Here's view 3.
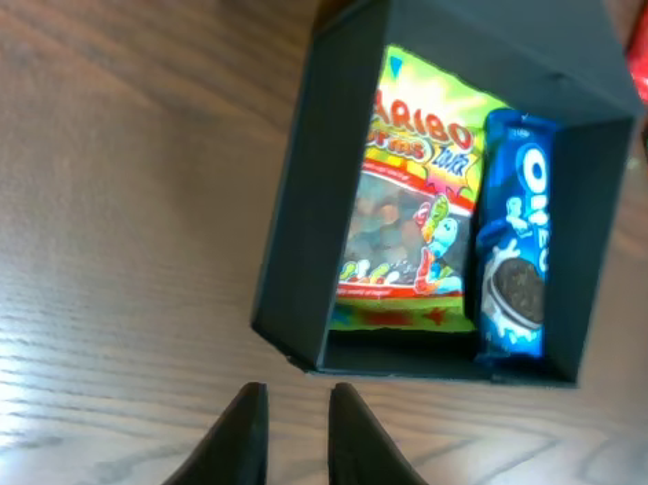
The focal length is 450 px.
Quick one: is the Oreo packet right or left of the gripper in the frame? right
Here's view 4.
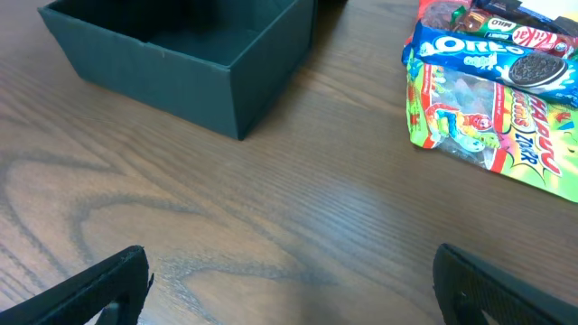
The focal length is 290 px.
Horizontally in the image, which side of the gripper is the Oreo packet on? right
